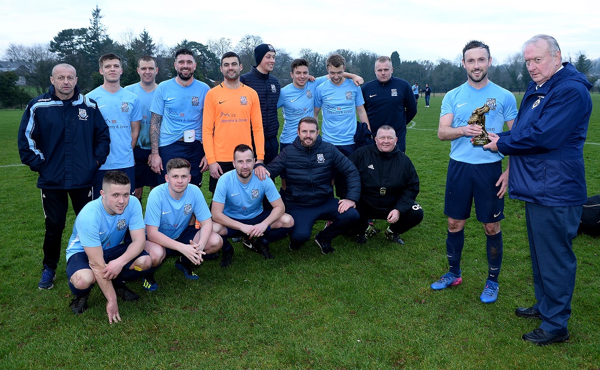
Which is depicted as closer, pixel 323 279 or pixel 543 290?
pixel 543 290

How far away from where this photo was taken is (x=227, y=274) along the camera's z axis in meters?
4.97

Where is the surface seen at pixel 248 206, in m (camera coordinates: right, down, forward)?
(-0.66, 0.27, 5.36)

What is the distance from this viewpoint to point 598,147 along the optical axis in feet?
42.2

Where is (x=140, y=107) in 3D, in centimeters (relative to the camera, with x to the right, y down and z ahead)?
(-204, -99, 538)

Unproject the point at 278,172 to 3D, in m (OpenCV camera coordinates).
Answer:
(-0.29, -0.17, 5.68)

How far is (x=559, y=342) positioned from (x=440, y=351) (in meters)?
1.02

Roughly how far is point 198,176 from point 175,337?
278 cm

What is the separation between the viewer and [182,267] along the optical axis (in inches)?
200

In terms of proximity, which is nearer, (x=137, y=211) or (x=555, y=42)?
(x=555, y=42)

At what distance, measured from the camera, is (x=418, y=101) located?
4284 centimetres

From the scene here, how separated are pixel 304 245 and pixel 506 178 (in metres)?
2.84

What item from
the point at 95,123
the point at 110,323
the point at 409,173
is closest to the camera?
the point at 110,323

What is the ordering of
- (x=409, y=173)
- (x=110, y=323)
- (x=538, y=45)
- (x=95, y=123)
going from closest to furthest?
1. (x=538, y=45)
2. (x=110, y=323)
3. (x=95, y=123)
4. (x=409, y=173)

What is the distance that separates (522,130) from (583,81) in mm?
537

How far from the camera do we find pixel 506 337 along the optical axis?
11.8ft

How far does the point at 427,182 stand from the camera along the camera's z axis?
928cm

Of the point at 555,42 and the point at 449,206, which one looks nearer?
the point at 555,42

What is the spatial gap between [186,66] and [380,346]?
13.6 feet

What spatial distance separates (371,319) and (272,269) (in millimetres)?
1565

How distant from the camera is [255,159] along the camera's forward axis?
5.95 meters

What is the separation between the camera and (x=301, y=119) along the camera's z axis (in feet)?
18.3

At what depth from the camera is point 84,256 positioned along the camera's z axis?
4141 mm
